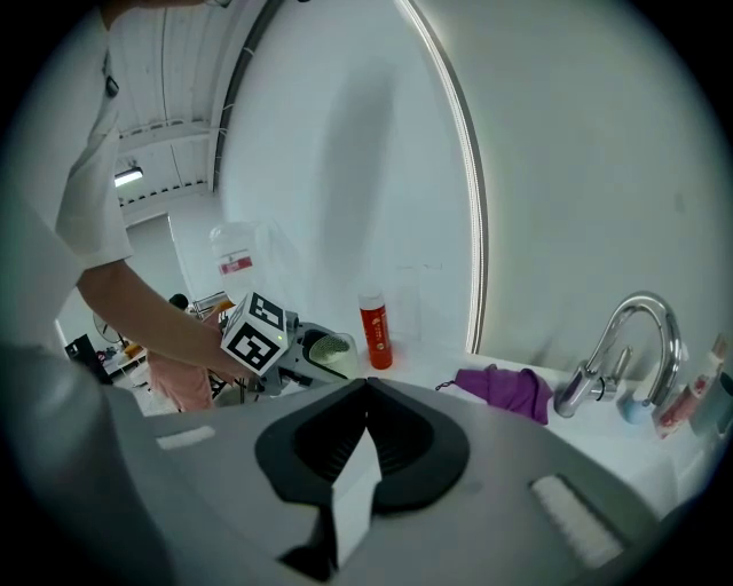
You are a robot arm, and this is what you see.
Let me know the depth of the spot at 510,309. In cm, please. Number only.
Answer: 40.0
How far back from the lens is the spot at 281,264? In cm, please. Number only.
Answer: 97.8
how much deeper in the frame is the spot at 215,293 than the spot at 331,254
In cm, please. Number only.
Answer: 222.1
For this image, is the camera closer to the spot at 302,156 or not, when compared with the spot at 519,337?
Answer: No.
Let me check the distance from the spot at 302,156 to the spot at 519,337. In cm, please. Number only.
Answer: 93.1
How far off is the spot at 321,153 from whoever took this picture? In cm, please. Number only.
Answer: 45.2
